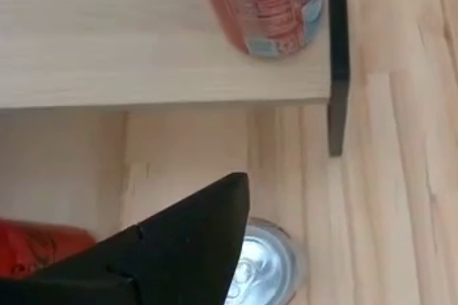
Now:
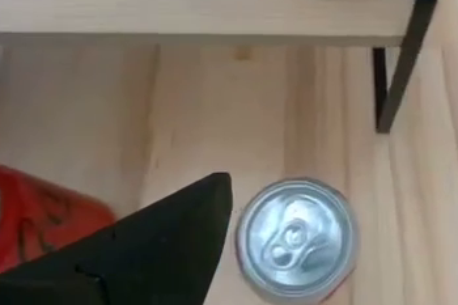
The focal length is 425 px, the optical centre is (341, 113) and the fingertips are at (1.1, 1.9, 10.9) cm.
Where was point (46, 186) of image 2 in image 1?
[33, 230]
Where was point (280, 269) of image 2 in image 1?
[232, 301]
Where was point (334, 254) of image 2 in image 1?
[277, 282]
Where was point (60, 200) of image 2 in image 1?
[47, 243]
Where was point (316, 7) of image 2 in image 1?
[255, 74]
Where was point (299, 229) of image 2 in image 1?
[246, 267]
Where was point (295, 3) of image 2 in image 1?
[237, 71]
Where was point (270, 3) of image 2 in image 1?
[215, 72]
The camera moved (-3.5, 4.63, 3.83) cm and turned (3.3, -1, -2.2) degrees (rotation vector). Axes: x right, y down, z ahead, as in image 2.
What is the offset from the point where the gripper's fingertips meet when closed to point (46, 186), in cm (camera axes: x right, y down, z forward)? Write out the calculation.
Same point in image 1: (33, 230)
Lens distortion: small
With the camera's turn undone = (33, 230) rotated by (-3.3, 1, 2.2) degrees = (34, 243)
Disparity in y = 243 − 186 = 57 px
Pixels from centre = 243 − 113 = 130 px
Depth = (focal length × move down − pixels from centre × move ahead) / disparity = (425 × 4.63 − 130 × 3.83) / 57 = (1967.75 − 497.9) / 57 = 1469.85 / 57 = 25.8 cm
Right of the camera ≈ -18.1 cm
Down from the camera ≈ 4.5 cm
Offset = (right, down, depth) − fingertips = (-18.1, 4.5, 25.8) − (1.1, 1.9, 10.9) = (-19.2, 2.6, 14.9) cm
Between the fingers? no
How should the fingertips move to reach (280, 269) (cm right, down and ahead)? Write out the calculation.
Same point in image 1: (232, 301)
Lens distortion: small
With the camera's turn undone = (232, 301) rotated by (-3.3, 1, 2.2) degrees = (229, 326)
Disparity in y = 326 − 269 = 57 px
Pixels from centre = 326 − 113 = 213 px
Depth = (focal length × move down − pixels from centre × move ahead) / disparity = (425 × 4.63 − 213 × 3.83) / 57 = (1967.75 − 815.79) / 57 = 1151.96 / 57 = 20.2 cm
Right of the camera = (x − centre x) × depth / focal length = (280 − 341) × 20.2 / 425 = -2.9 cm
Down from the camera = (y − centre y) × depth / focal length = (269 − 113) × 20.2 / 425 = 7.4 cm
Offset = (right, down, depth) − fingertips = (-2.9, 7.4, 20.2) − (1.1, 1.9, 10.9) = (-4.0, 5.5, 9.3) cm
Between the fingers? no
